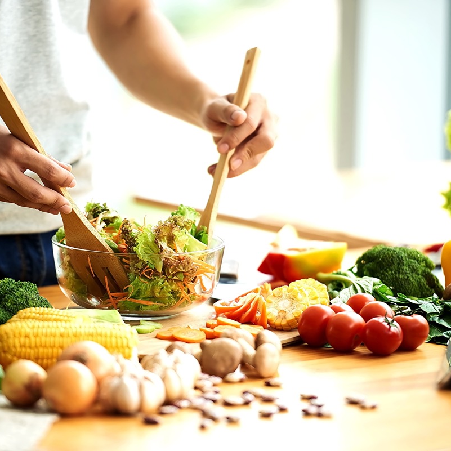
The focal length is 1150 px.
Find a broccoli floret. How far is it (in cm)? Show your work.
Position in the image: (400, 270)
Endpoints: (359, 257), (442, 287)
Span in pixels = √((442 - 359)² + (287 - 257)²) = 88 px
True span ≈ 11.1 cm
Distance = focal length × true span / span in pixels = 1150 × 11.1 / 88 = 145.1 cm
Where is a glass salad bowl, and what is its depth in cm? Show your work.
Position in the image: (146, 280)
Endpoints: (58, 281), (218, 277)
Span in pixels = √((218 - 58)² + (281 - 277)²) = 160 px
True span ≈ 18.5 cm
Distance = focal length × true span / span in pixels = 1150 × 18.5 / 160 = 133.0 cm
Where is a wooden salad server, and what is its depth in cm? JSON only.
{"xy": [72, 220], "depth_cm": 131.5}
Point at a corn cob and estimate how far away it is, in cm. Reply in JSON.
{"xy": [57, 336], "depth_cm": 113.8}
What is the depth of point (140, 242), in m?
1.32
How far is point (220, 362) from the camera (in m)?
1.15
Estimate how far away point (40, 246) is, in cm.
164.7
